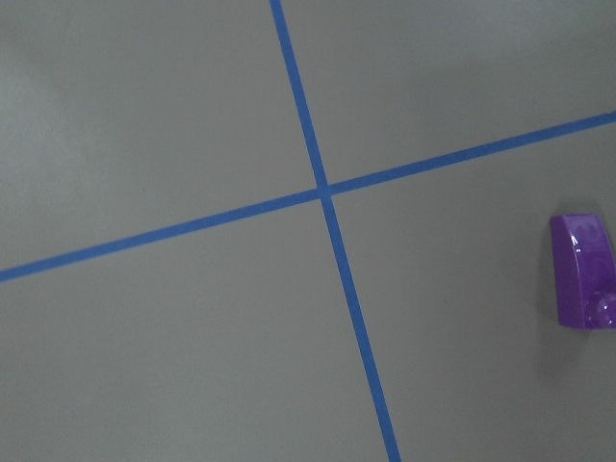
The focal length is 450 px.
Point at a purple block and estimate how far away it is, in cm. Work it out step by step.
Location: (584, 269)
Endpoints: (580, 215), (590, 328)
Apparent size = sqrt((590 - 580)^2 + (328 - 215)^2) = 113 px
Real size ≈ 9.4 cm
Depth = focal length * real size / apparent size = 450 * 9.4 / 113 = 37.4 cm
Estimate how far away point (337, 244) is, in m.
0.40
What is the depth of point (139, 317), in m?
0.40
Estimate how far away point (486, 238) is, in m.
0.40
